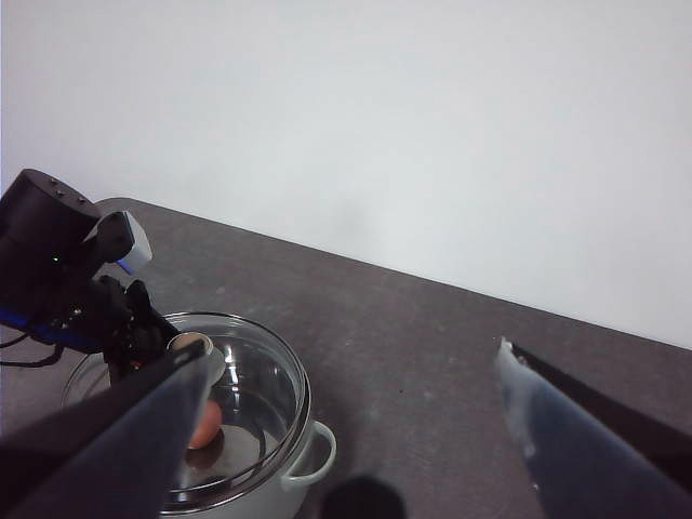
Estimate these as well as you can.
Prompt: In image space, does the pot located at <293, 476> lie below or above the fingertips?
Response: Below.

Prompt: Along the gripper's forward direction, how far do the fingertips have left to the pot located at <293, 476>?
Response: 24.4 centimetres.

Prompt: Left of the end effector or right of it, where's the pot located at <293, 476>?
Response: Left.

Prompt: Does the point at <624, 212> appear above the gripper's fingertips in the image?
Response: Yes.

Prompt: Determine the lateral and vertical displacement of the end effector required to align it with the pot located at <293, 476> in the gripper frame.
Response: 5.7 centimetres left / 29.0 centimetres down.

